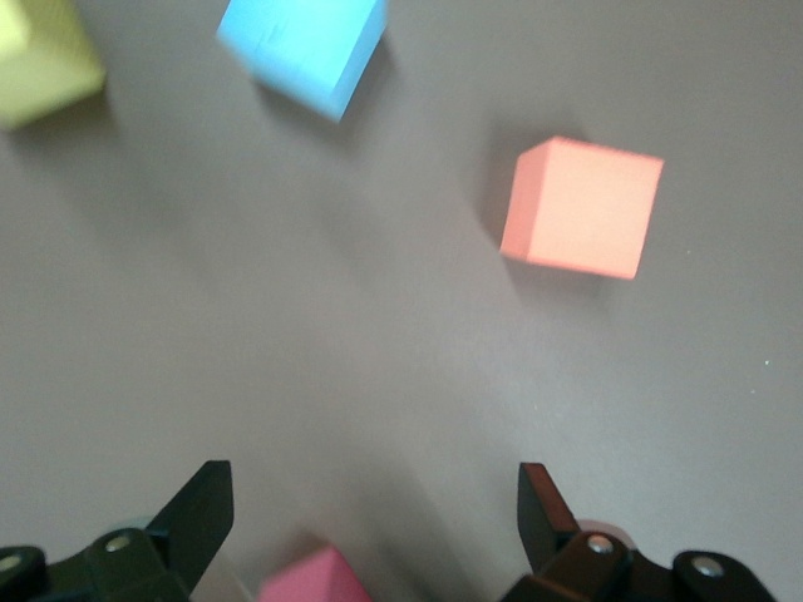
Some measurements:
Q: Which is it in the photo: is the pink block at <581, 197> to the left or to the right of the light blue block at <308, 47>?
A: right
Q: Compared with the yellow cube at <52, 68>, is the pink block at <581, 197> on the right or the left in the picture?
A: right
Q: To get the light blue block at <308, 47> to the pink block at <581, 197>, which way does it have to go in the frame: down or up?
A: down
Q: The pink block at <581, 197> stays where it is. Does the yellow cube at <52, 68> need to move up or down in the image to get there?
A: down
